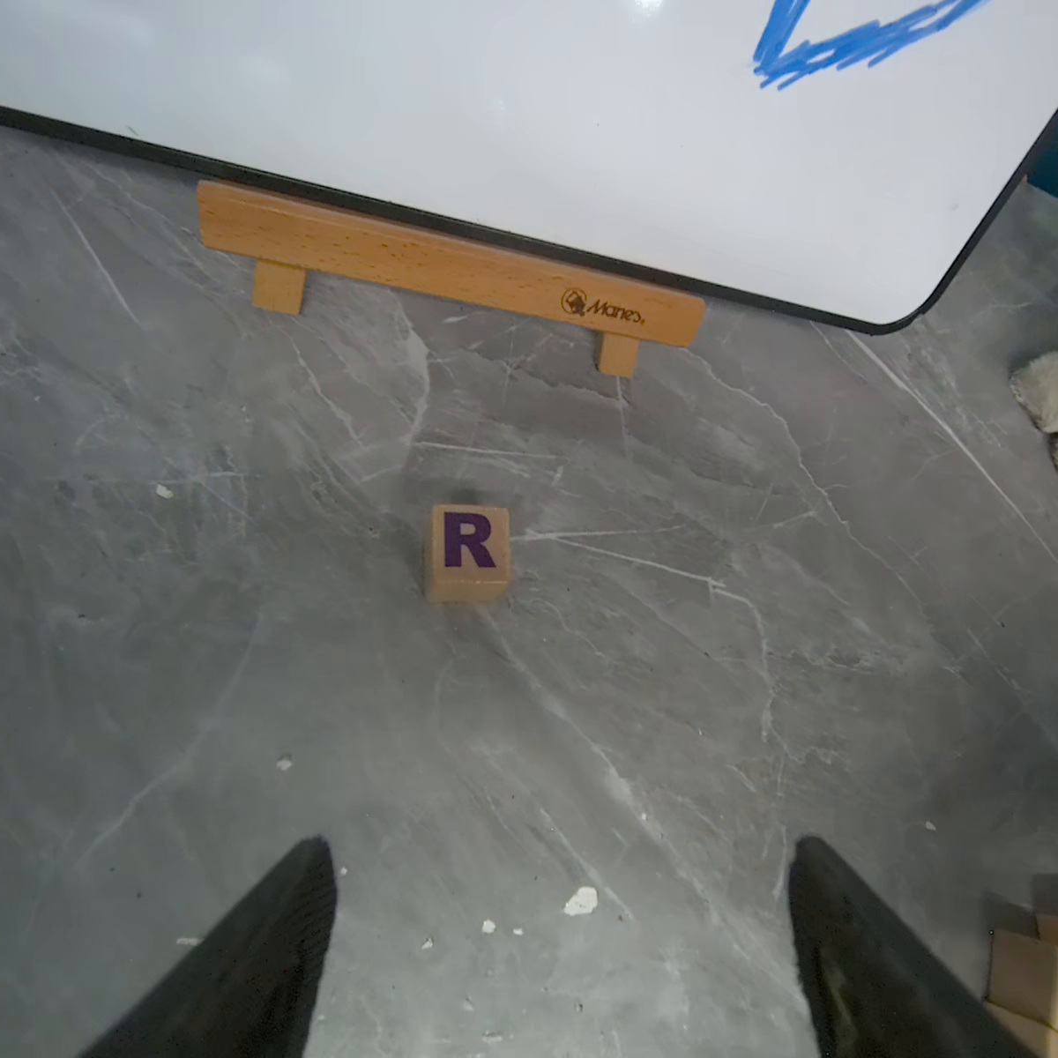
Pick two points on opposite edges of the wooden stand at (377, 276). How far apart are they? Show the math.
Physical size: about 16.5 cm
Edge pixels: (201, 235), (642, 340)
Size in pixels = sqrt((642 - 201)^2 + (340 - 235)^2) = 453 px
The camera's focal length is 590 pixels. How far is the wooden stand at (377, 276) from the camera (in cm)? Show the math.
Depth = focal length * physical size / size in pixels = 590 * 16.5 / 453 = 21.5 cm
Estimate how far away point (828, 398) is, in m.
0.344
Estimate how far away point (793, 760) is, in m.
0.269
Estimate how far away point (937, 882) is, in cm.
27.3
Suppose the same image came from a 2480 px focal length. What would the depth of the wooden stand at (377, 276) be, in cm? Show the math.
Depth = focal length * physical size / size in pixels = 2480 * 16.5 / 453 = 90.3 cm
